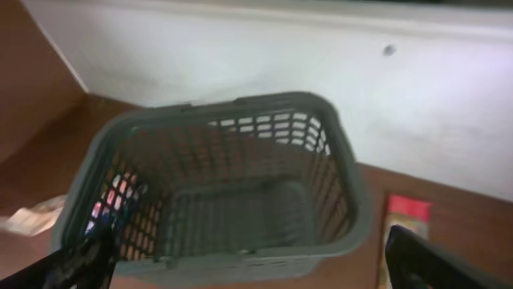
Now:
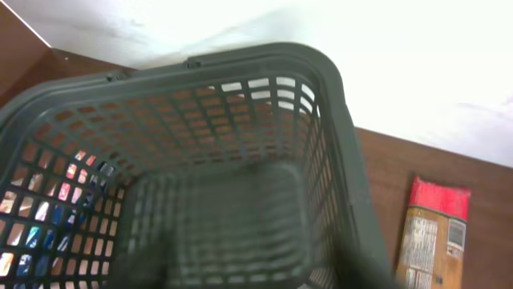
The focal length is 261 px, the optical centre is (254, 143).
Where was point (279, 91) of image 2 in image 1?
[294, 123]
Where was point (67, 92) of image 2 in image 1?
[149, 118]
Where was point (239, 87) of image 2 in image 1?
[268, 119]
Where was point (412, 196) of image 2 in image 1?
[388, 206]
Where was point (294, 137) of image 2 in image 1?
[301, 159]
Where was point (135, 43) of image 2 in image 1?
[171, 91]
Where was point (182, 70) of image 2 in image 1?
[232, 106]
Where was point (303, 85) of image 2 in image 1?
[312, 118]
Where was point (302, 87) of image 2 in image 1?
[311, 120]
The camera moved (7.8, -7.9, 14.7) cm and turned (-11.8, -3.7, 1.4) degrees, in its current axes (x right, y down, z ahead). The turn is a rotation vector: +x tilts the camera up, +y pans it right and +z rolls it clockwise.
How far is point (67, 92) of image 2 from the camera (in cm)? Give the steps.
In image 1: (149, 118)
Lens distortion: small
With the camera's turn undone = (149, 118) rotated by (11.8, 3.7, -1.4) degrees = (163, 66)
Shift in x = 163 - 67 = 96 px
Pixels from centre = 163 - 254 = -91 px
Depth = (focal length * move right - pixels from centre * move ahead) / shift = (261 * 7.8 - (-91) * 14.7) / 96 = (2035.8 - (-1337.7)) / 96 = 3373.5 / 96 = 35.1 cm
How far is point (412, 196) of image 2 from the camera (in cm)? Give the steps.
In image 1: (388, 206)
Lens distortion: small
With the camera's turn undone = (388, 206) rotated by (11.8, 3.7, -1.4) degrees = (407, 149)
Shift in y = 149 - 196 = -47 px
Pixels from centre = 149 - 143 = 6 px
Depth = (focal length * move down - pixels from centre * move ahead) / shift = (261 * (-7.9) - 6 * 14.7) / (-47) = (-2061.9 - 88.2) / (-47) = -2150.1 / (-47) = 45.7 cm
